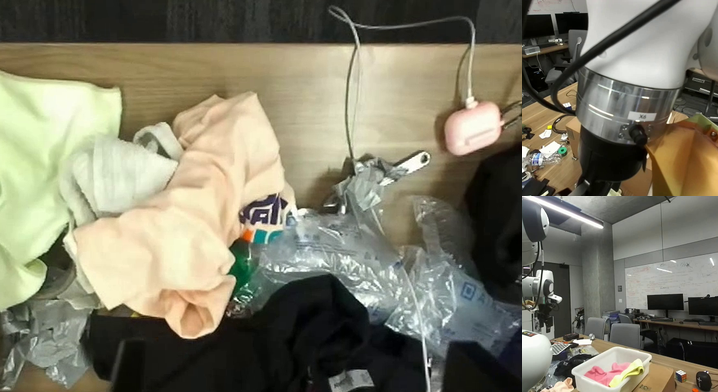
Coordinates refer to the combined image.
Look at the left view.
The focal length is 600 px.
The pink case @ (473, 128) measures 0.070 metres across.
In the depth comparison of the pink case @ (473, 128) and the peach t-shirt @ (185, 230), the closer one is the peach t-shirt.
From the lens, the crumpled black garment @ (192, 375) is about 0.640 metres away.
